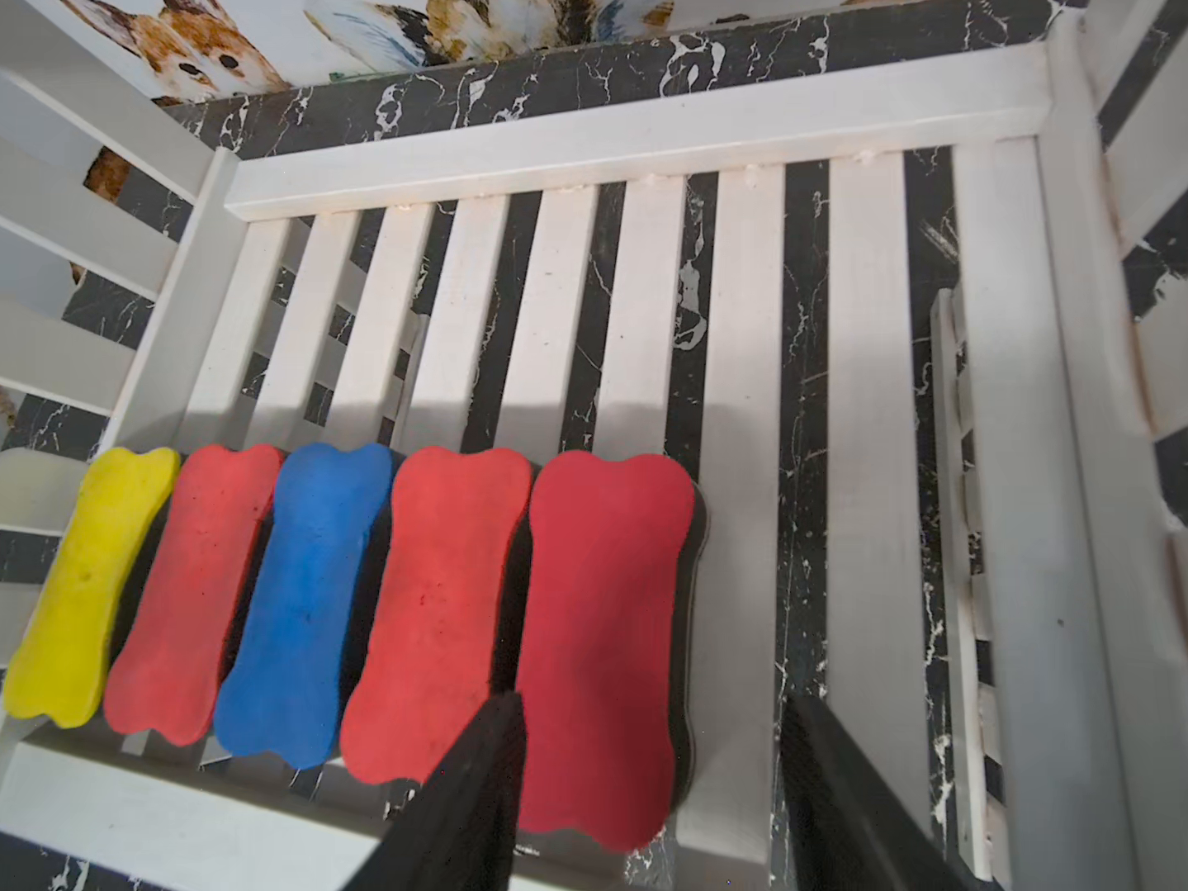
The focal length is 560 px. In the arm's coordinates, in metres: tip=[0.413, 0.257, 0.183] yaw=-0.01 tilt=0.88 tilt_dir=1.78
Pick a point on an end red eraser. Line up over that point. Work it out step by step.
End red eraser: pixel (604, 632)
Spot straight below the gripper: (675, 714)
Error right in the picture: about -0.014 m
Error up in the picture: about 0.014 m
Picture right, in the arm's axes = (cos(yaw), sin(yaw)) = (cos(-0.01), sin(-0.01)) = (1.000, -0.010)
Picture up, in the arm's axes = (-sin(yaw), cos(yaw)) = (0.010, 1.000)
Move = error right * picture right + error up * picture up = -0.014 * (1.000, -0.010) + 0.014 * (0.010, 1.000) = (-0.014, 0.014) m
Goal = tip + move = (0.413, 0.257) + (-0.014, 0.014) = (0.399, 0.271) m
Length of the move = sqrt((-0.014)^2 + 0.014^2) = 0.01980 m
Already lined up (within 0.02 m)? 0.01980 < 0.02, so yes
